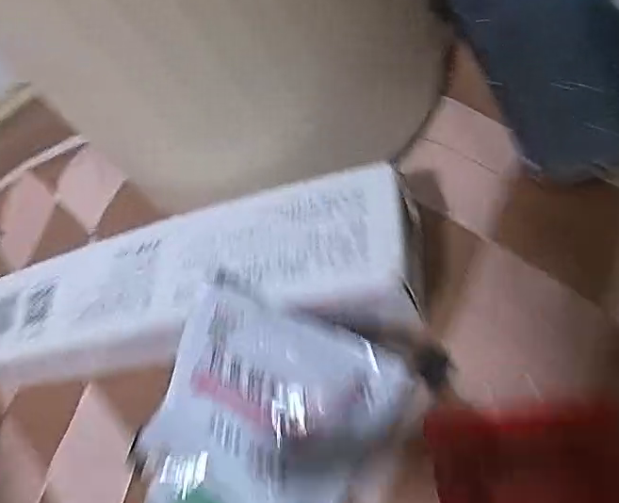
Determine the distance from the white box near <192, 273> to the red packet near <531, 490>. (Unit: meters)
0.132
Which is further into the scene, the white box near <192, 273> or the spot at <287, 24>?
white box near <192, 273>
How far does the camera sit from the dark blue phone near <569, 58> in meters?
0.205
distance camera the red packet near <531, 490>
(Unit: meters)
0.146
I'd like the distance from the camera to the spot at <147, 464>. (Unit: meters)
0.210
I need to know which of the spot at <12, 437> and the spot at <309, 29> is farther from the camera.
spot at <12, 437>
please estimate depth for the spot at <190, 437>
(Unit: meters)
0.187
